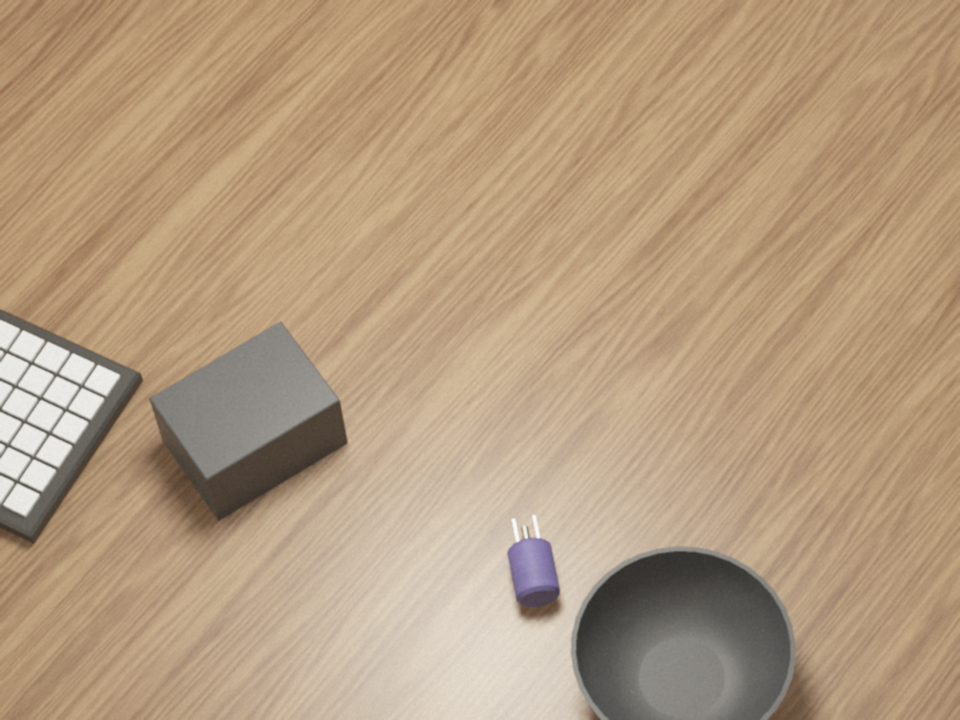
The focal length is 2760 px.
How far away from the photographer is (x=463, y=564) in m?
1.695

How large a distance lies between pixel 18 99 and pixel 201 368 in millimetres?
293

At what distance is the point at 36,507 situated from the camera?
5.618 ft

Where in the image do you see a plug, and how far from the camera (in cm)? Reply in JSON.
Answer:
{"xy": [533, 569], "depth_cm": 166.1}

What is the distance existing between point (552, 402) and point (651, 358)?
0.070 m

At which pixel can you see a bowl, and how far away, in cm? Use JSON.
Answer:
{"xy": [683, 640], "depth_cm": 165.8}

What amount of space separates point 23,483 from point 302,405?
0.608ft

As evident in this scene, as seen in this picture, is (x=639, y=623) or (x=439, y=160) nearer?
(x=639, y=623)

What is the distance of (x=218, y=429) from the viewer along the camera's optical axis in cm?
168.4

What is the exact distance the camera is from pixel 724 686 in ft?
5.388

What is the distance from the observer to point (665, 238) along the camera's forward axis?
71.05 inches

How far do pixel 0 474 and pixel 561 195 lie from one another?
0.409 meters

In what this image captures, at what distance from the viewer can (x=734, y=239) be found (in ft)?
5.911

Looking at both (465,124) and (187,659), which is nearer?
(187,659)

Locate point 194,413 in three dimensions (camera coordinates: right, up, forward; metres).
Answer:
(-0.175, -0.033, 1.690)

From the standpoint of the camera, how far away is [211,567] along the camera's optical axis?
170.2cm

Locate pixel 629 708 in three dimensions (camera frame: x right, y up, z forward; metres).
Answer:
(0.089, -0.206, 1.635)

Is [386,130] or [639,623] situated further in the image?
[386,130]

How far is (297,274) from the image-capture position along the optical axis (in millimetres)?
1804
